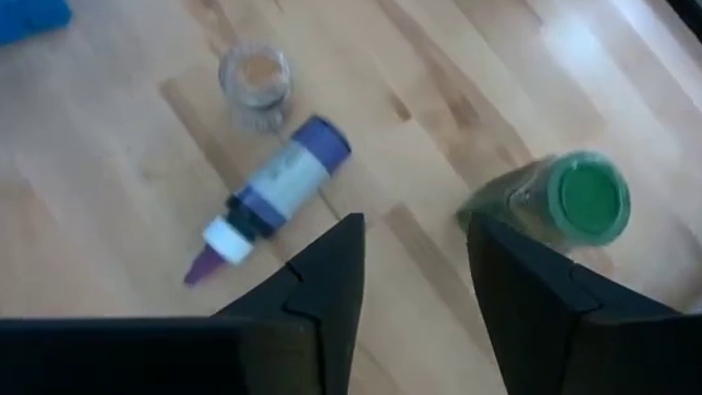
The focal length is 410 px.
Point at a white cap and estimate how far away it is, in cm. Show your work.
Location: (226, 240)
Opposite edges: (208, 224), (244, 257)
Apparent span = sqrt((244 - 208)^2 + (257 - 224)^2) = 49 px
Actual span ≈ 2.7 cm
Distance from the camera = focal length * actual span / apparent span = 410 * 2.7 / 49 = 22.6 cm
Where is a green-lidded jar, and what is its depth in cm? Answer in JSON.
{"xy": [559, 198], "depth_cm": 18.8}
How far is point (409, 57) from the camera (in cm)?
30.8
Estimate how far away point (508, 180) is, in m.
0.236
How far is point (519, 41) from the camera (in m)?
0.331
